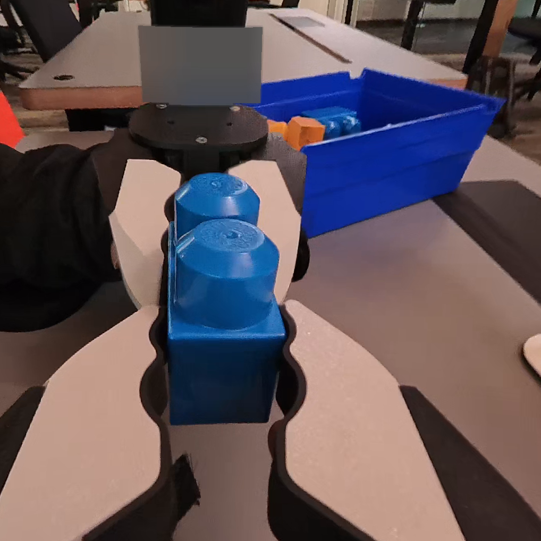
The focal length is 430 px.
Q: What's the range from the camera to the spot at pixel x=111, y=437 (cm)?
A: 7.3cm
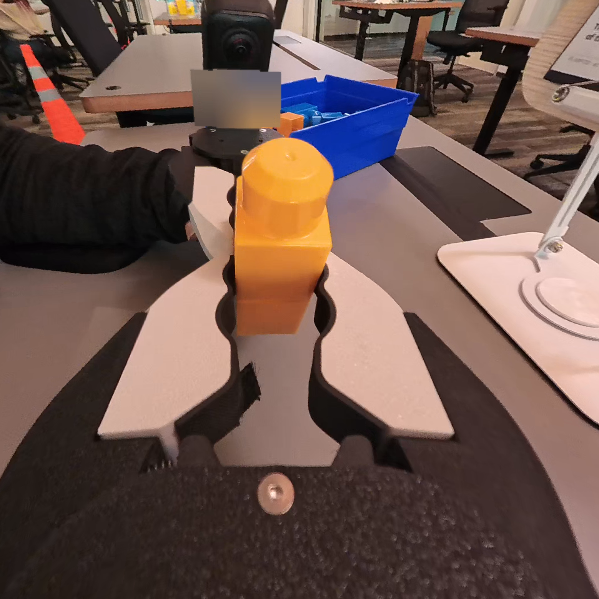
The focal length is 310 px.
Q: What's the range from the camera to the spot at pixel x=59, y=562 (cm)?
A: 4.3cm
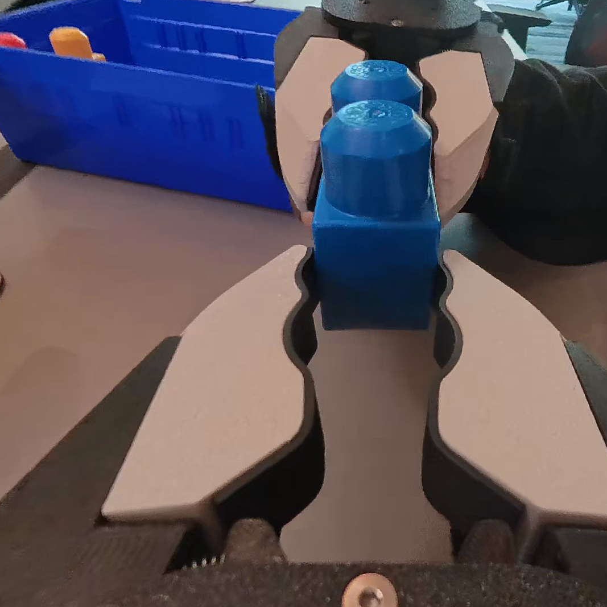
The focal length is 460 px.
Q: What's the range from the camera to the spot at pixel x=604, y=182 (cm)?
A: 30.3cm
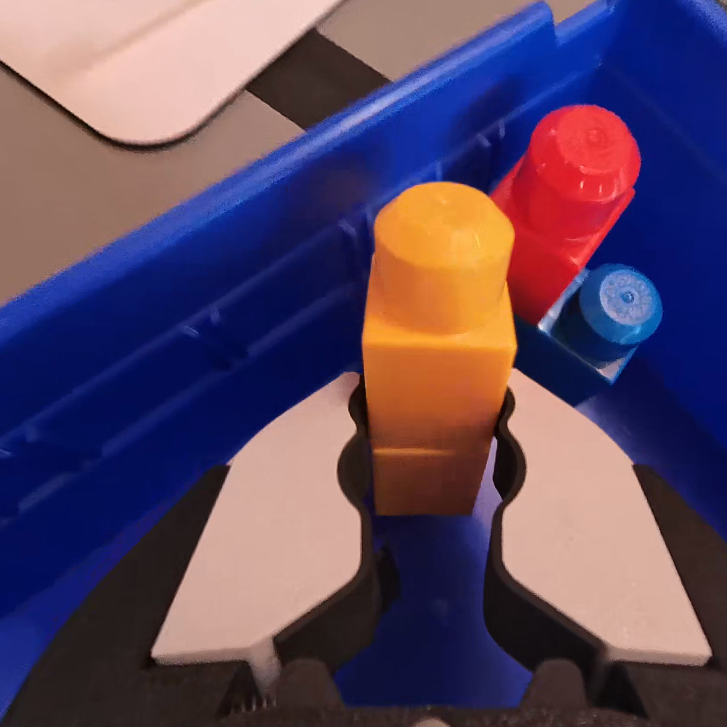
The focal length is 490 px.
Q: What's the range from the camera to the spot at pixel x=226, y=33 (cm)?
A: 25.1cm
